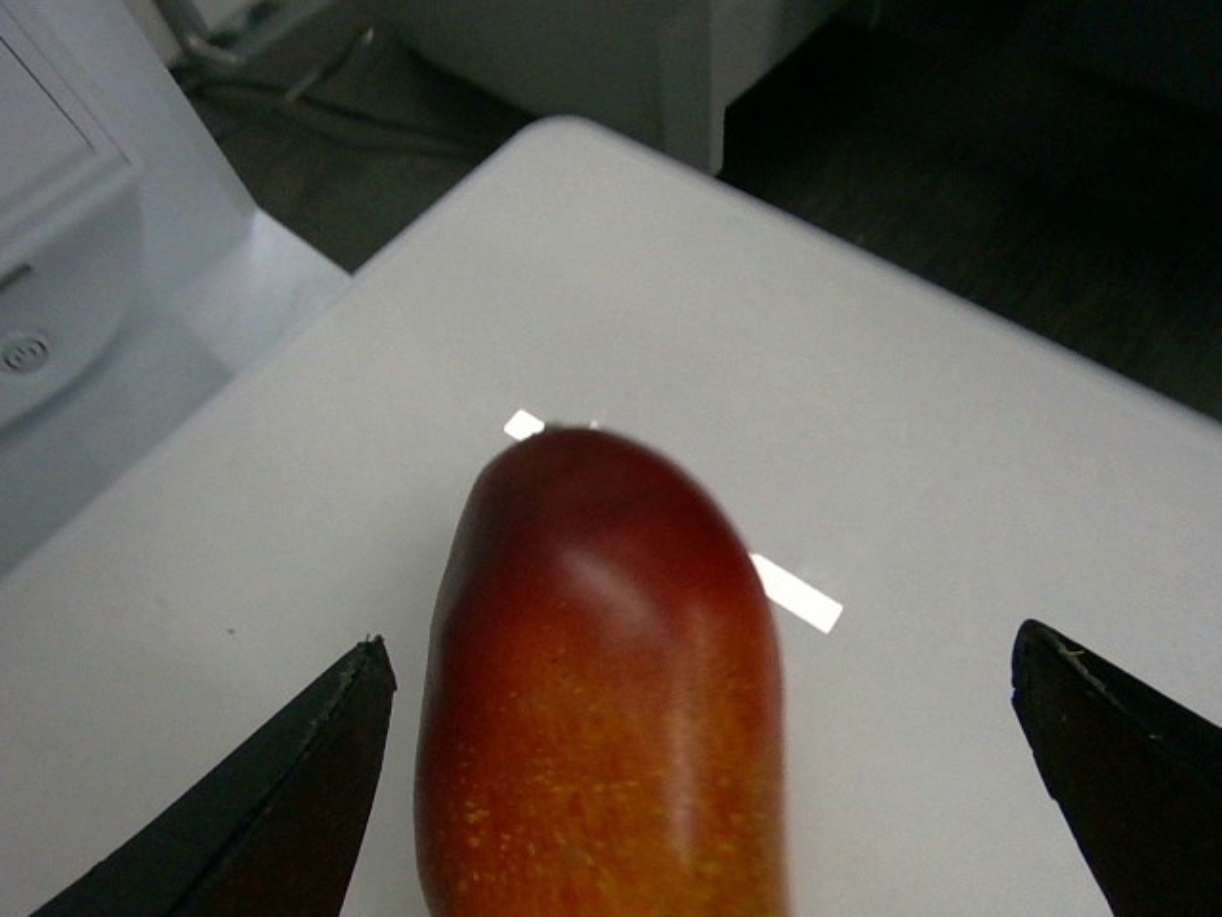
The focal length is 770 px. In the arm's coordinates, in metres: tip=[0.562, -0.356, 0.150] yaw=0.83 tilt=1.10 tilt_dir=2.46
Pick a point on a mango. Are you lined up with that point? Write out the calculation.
Mango: at (602, 690)
Spot straight below the gripper: (702, 683)
Error right in the image ≈ -0.014 m
Error up in the image ≈ -0.001 m
Image right, in the arm's axes = (cos(yaw), sin(yaw)) = (cos(0.83), sin(0.83)) = (0.675, 0.738)
Image up, in the arm's axes = (-sin(yaw), cos(yaw)) = (-0.738, 0.675)
Move = error right * image right + error up * image up = -0.014 * (0.675, 0.738) + (-0.001) * (-0.738, 0.675) = (-0.009, -0.011) m
Goal = tip + move = (0.562, -0.356) + (-0.009, -0.011) = (0.553, -0.367) m
Distance to move = sqrt((-0.009)^2 + (-0.011)^2) = 0.014 m
Lined up (within 0.02 m)? 0.014 < 0.02, so yes
